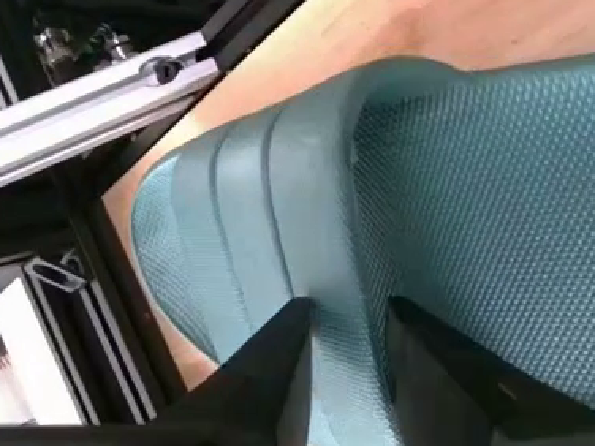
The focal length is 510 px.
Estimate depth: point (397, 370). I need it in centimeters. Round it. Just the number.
9
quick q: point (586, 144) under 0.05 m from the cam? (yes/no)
No
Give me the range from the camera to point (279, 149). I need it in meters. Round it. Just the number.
0.11
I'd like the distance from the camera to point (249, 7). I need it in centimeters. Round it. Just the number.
20
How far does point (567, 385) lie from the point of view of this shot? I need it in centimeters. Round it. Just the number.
10
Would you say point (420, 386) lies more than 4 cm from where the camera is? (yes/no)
Yes
